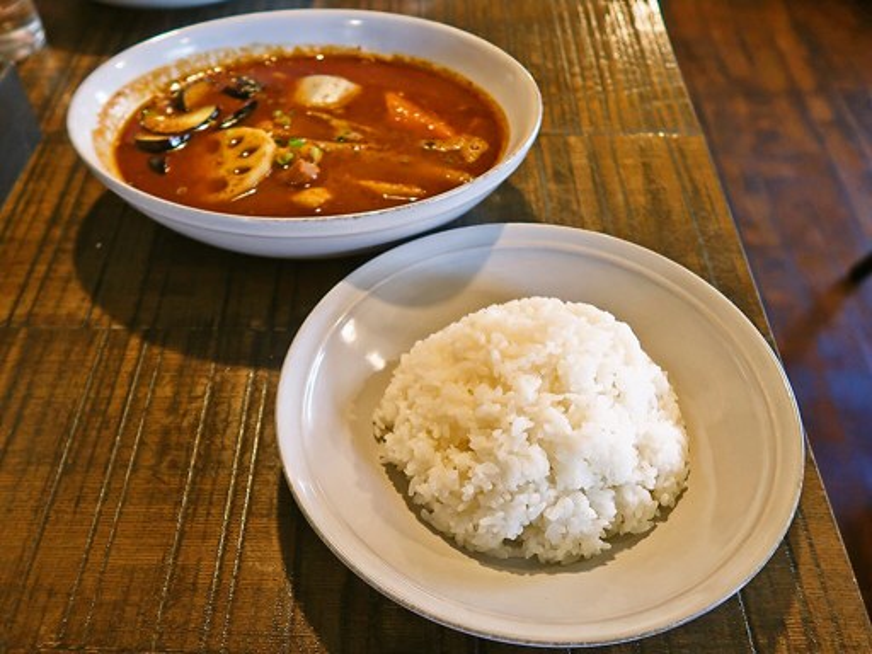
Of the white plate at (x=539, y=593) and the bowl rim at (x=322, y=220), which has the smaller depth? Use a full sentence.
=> Checking the white plate at (x=539, y=593) against the bowl rim at (x=322, y=220), the one with less depth is the white plate.
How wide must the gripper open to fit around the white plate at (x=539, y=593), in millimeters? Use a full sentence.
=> The breadth of the white plate at (x=539, y=593) is about 233 millimeters.
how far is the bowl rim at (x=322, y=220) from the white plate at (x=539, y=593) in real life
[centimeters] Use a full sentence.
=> Taking depth into account, the white plate at (x=539, y=593) and the bowl rim at (x=322, y=220) are 20.3 centimeters apart.
